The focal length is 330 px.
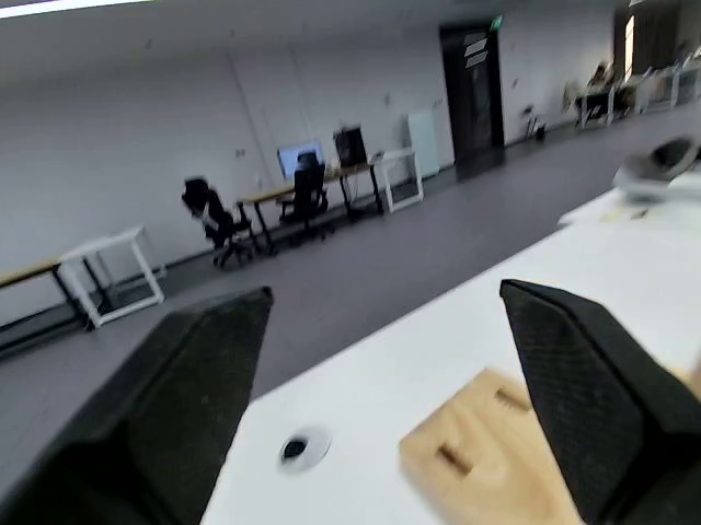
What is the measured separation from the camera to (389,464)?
11.37 inches

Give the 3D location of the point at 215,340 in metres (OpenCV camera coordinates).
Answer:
(-0.031, 0.013, 0.070)

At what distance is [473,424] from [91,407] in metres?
0.283

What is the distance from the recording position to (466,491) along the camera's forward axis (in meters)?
0.234

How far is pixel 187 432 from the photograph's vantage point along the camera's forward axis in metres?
0.061

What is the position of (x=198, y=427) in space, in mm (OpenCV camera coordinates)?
(-31, 28, 64)

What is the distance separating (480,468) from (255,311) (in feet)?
0.766

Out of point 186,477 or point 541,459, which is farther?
point 541,459

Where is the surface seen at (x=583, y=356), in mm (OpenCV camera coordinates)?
(41, 14, 62)

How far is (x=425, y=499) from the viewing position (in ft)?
0.833

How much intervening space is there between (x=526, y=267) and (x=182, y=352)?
1.946ft

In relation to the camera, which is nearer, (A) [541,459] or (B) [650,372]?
(B) [650,372]

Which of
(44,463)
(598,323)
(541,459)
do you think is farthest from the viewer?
(541,459)

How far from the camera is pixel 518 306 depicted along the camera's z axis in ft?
0.283

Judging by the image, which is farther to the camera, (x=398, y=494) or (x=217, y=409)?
(x=398, y=494)

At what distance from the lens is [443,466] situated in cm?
25.2

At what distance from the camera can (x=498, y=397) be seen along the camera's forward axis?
0.297 metres

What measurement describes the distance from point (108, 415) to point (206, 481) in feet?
0.085

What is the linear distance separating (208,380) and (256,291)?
0.098 feet

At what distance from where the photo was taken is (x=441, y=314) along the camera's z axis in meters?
0.490

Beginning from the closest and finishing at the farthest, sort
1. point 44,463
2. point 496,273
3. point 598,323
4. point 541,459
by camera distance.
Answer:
point 44,463 < point 598,323 < point 541,459 < point 496,273

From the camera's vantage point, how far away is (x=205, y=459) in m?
0.065

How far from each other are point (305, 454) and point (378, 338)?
18.5 cm
